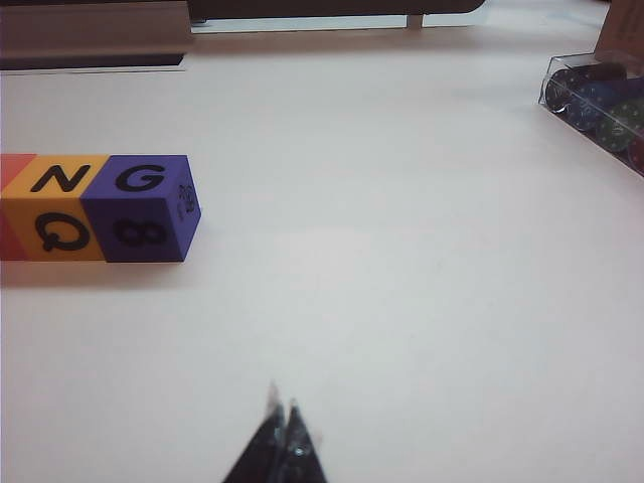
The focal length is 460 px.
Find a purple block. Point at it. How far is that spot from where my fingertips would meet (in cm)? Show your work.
Where the fingertips would meet: pixel (285, 418), depth: about 9.6 cm
Purple block: pixel (139, 203), depth: about 27.0 cm
Forward = object depth - fingertip depth = 27.0 - 9.6 = 17.4 cm
Right of the fingertips: about -10.2 cm
Down from the fingertips: about -5.8 cm
Total distance = sqrt(forward^2 + right^2 + down^2) = sqrt(17.4^2 + (-10.2)^2 + (-5.8)^2) = 21.0 cm
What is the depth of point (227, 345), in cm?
24.6
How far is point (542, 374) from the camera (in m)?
0.229
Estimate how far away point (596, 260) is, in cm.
29.3
